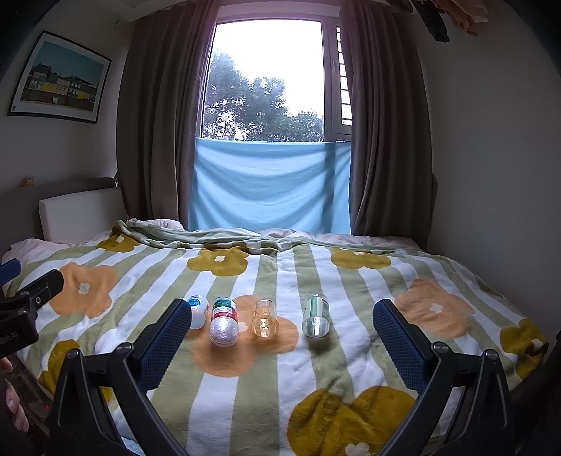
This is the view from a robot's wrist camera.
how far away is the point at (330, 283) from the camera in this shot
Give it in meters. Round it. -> 0.67
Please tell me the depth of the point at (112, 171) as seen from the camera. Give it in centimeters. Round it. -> 112
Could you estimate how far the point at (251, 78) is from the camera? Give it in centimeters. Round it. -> 120
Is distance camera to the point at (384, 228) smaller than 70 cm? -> Nope
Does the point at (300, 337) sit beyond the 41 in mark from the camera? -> Nope
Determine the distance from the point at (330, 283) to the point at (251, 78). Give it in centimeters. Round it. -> 142
